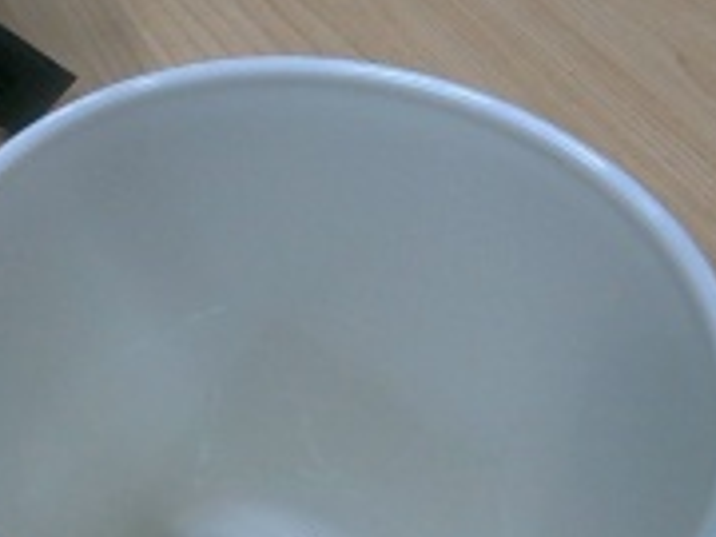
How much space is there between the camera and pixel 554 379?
0.10m

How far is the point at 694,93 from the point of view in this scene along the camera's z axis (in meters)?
0.30

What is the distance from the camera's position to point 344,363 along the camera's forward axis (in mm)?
121

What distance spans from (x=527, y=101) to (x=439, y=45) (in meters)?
0.04

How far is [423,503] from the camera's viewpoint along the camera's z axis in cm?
12.7

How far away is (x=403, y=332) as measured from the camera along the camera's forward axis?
0.11m

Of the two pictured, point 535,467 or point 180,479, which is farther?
point 180,479

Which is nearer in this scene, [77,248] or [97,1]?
[77,248]

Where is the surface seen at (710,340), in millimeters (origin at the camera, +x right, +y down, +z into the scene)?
(30, 6, 83)

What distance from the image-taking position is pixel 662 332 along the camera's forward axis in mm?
88

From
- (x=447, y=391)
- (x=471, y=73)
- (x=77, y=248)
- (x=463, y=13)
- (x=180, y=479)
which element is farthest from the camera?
(x=463, y=13)

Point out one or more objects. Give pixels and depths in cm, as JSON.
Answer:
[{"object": "cup", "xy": [332, 419], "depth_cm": 13.0}]

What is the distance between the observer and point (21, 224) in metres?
0.09

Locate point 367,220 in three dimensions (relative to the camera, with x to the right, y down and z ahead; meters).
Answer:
(0.001, -0.006, 0.105)

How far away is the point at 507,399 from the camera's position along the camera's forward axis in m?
0.10

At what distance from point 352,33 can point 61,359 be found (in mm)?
226

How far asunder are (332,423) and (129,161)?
0.06 m

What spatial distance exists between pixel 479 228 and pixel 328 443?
0.157 feet
